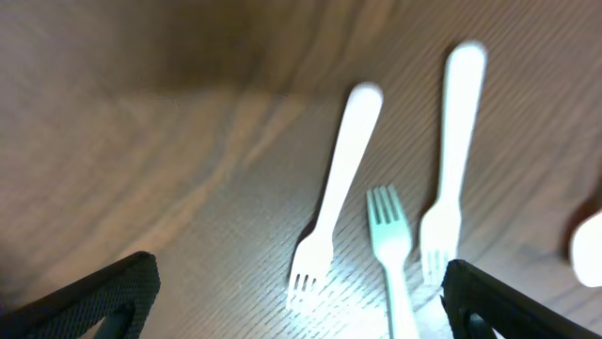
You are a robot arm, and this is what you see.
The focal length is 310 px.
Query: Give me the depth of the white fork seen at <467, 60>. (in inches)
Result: 7.9
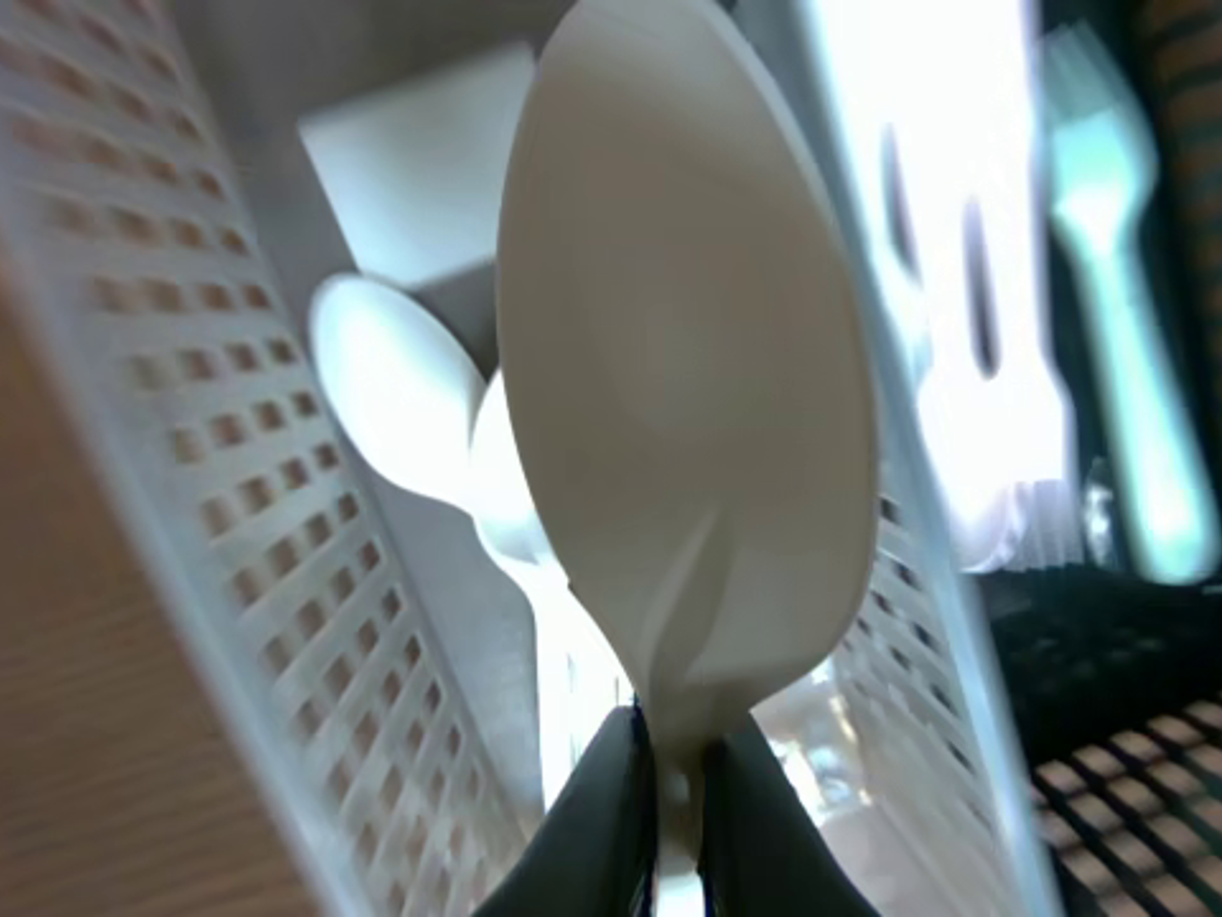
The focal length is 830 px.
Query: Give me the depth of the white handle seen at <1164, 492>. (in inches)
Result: 9.3
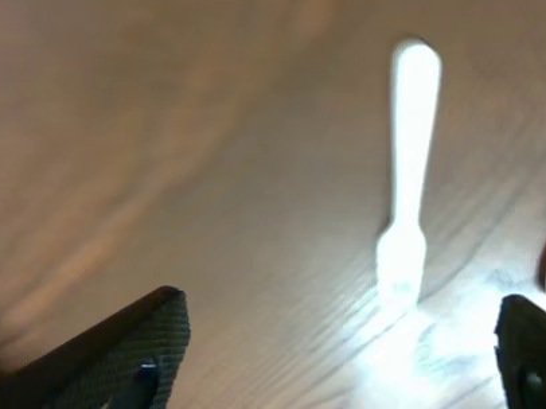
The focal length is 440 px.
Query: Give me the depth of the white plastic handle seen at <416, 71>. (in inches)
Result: 9.9
